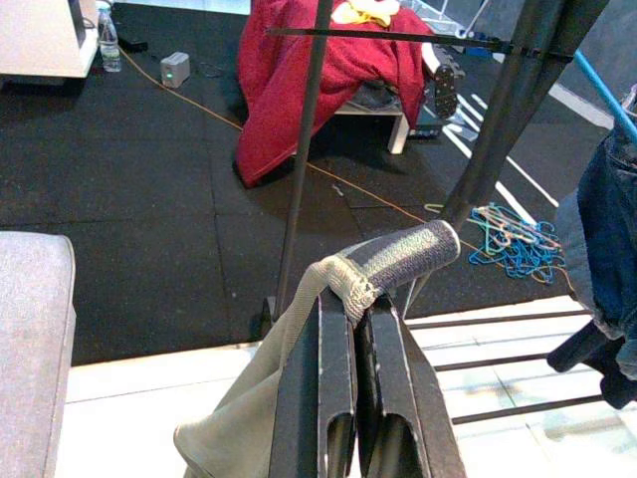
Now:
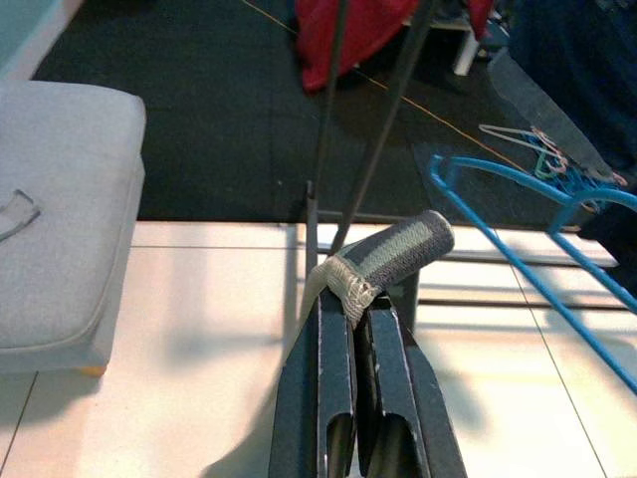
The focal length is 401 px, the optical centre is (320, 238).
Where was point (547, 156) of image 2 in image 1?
[492, 231]
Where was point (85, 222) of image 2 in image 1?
[0, 439]
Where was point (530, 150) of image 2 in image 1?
[476, 226]
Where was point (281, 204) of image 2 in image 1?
[238, 321]
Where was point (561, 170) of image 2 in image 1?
[508, 244]
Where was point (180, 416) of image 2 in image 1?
out of view
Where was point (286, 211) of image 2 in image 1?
[245, 329]
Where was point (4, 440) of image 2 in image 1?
out of view
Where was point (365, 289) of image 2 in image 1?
moved
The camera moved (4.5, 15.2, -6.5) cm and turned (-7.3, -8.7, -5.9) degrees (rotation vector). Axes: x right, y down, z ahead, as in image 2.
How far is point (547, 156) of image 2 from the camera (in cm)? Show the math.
Match in image 1: (492, 231)
Lens distortion: small
Without the rotation = (492, 231) rotated by (7.3, 8.7, 5.9) degrees = (574, 200)
Disparity in y = 200 - 156 = 44 px
Pixels from centre = 200 - 238 = -38 px
Depth = (focal length * move down - pixels from centre * move ahead) / disparity = (401 * 15.2 - (-38) * (-6.5)) / 44 = (6095.2 - 247) / 44 = 5848.2 / 44 = 132.9 cm
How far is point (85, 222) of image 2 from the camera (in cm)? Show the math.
Match in image 1: (0, 439)
Lens distortion: small
Without the rotation = (0, 439) rotated by (7.3, 8.7, 5.9) degrees = (88, 337)
Disparity in y = 337 - 222 = 115 px
Pixels from centre = 337 - 238 = 99 px
Depth = (focal length * move down - pixels from centre * move ahead) / disparity = (401 * 15.2 - 99 * (-6.5)) / 115 = (6095.2 - (-643.5)) / 115 = 6738.7 / 115 = 58.6 cm
